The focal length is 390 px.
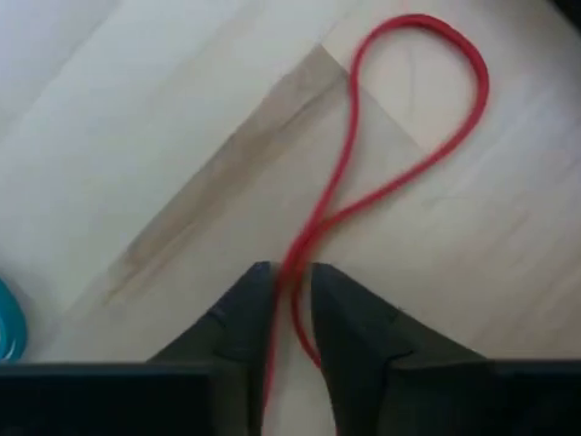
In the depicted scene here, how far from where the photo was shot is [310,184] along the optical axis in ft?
0.322

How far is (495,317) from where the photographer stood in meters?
0.106

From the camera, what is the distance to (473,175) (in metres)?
0.102

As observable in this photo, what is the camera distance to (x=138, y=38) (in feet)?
0.296

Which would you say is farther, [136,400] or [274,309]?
[274,309]

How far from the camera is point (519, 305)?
0.106 m

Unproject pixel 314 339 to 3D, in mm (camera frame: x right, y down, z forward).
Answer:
(6, 31, 102)

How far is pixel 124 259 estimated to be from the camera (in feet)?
0.313

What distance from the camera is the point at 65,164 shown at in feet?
0.300

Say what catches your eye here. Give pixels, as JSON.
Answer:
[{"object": "red rubber band", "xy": [407, 109]}]

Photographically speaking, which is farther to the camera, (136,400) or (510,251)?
(510,251)

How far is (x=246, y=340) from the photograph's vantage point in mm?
64

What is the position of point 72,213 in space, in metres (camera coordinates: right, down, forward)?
(-0.054, -0.001, 0.093)

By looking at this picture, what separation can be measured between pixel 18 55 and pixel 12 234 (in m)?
0.043

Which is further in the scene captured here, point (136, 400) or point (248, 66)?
point (248, 66)

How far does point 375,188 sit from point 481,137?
2.9cm

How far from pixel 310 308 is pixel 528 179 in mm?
64

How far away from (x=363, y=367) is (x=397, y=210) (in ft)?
0.140
